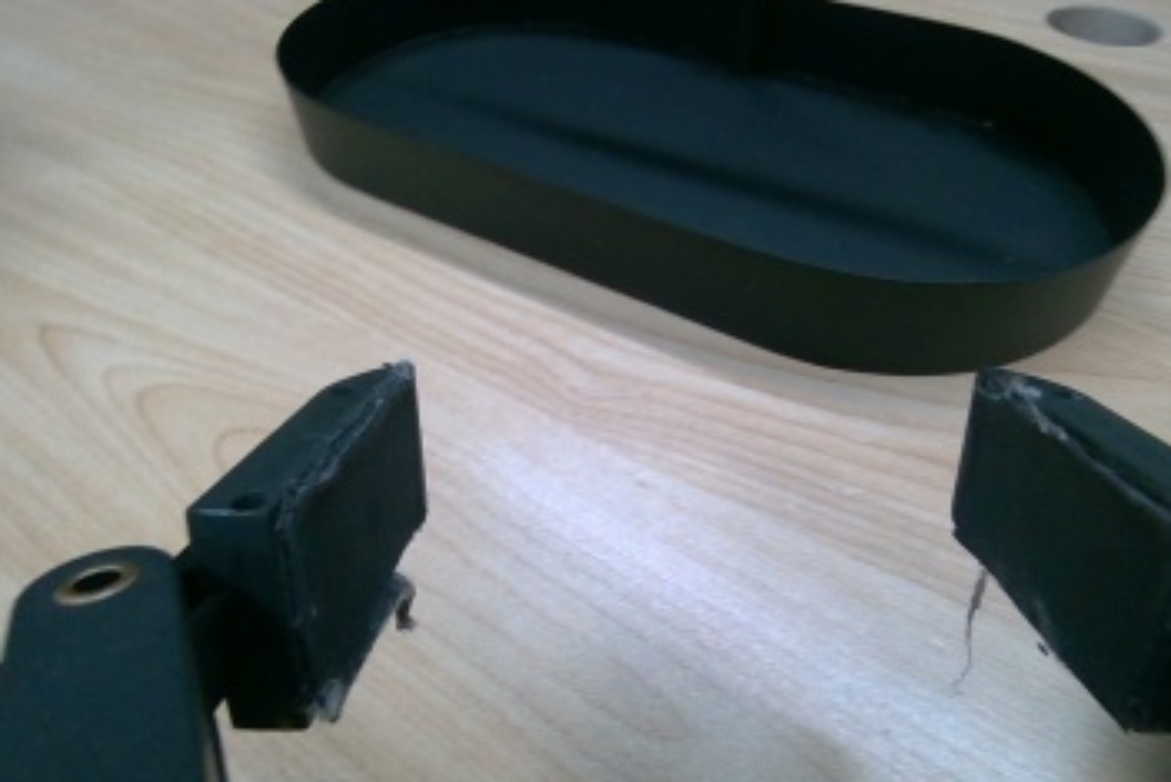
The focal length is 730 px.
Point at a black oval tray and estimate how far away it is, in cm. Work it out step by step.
Position in the image: (830, 174)
Edges: (282, 65), (1125, 246)
Apparent span = √((1125 - 282)² + (246 - 65)²) = 862 px
Real span ≈ 28.6 cm
Depth = focal length · real span / apparent span = 730 · 28.6 / 862 = 24.2 cm
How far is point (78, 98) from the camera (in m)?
0.294
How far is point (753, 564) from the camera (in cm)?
14.6
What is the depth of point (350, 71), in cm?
29.7
